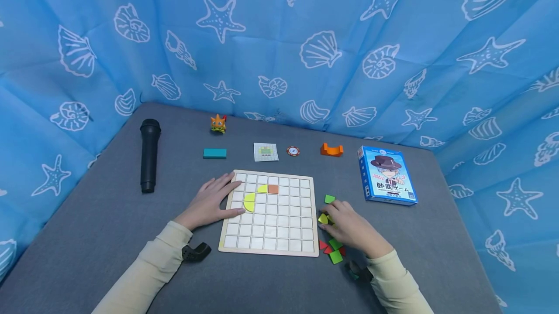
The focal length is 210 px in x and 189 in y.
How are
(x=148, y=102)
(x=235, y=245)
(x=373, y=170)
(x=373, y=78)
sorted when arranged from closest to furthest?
(x=235, y=245)
(x=373, y=78)
(x=373, y=170)
(x=148, y=102)

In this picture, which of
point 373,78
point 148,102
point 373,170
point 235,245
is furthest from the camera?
point 148,102

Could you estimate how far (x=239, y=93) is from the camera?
61.5 centimetres

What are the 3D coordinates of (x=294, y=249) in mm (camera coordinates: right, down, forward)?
(42, 235, 468)

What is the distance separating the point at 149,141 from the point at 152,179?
123 millimetres

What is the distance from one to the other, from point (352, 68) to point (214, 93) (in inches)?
15.30

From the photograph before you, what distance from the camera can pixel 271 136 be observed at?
2.203 ft

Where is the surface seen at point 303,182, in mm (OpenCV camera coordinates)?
(77, 81, 574)

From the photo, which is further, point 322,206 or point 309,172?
point 309,172

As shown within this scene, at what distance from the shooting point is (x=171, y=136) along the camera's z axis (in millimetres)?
611

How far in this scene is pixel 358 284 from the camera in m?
0.443

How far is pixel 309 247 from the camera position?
47.3 centimetres

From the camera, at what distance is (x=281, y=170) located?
0.590 meters

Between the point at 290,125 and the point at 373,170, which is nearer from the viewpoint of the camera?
the point at 373,170

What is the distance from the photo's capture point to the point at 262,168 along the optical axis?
1.926ft

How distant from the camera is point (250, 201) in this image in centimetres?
51.8

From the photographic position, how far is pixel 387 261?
0.366 metres

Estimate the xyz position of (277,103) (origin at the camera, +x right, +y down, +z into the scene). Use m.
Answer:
(0.005, -0.184, 0.647)

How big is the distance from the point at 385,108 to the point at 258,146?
15.57 inches

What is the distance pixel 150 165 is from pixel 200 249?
0.887 feet

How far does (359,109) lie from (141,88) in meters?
0.667

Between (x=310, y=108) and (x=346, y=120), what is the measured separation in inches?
4.74

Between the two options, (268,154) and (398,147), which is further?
(398,147)
